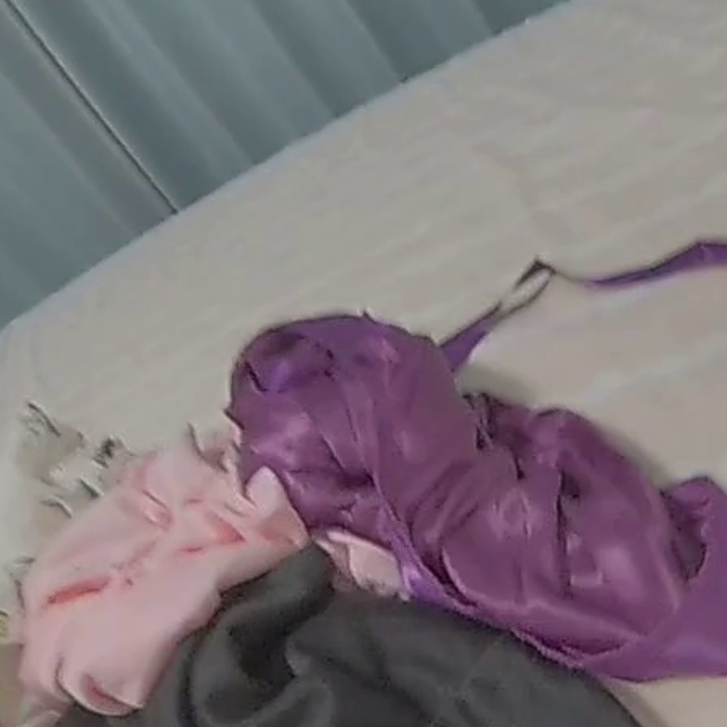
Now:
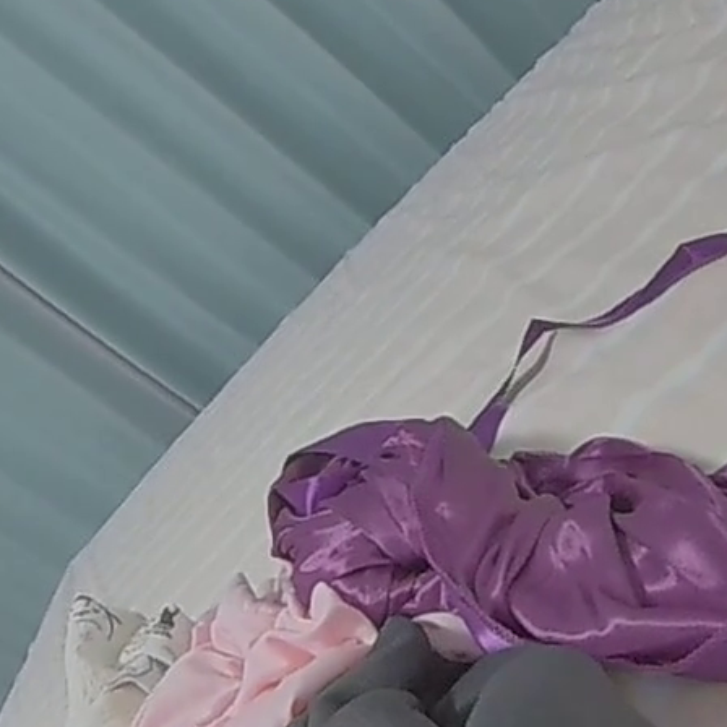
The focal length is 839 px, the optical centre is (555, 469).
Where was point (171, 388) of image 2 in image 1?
[153, 178]
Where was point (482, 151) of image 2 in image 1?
[534, 51]
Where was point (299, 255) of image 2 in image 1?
[319, 85]
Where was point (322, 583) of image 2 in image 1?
[268, 469]
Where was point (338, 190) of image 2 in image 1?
[377, 34]
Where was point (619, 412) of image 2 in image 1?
[591, 384]
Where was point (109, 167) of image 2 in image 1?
out of view
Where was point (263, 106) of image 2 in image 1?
out of view
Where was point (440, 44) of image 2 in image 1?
out of view
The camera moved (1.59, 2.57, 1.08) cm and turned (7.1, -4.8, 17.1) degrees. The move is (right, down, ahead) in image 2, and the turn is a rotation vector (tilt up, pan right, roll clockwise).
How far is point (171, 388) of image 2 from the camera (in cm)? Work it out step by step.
Match in image 1: (153, 178)
Lens distortion: too large to triangulate
Depth by eye ~ 174.1 cm
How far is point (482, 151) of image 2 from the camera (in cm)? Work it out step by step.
Match in image 1: (534, 51)
Lens distortion: too large to triangulate
Depth by eye ~ 100.2 cm
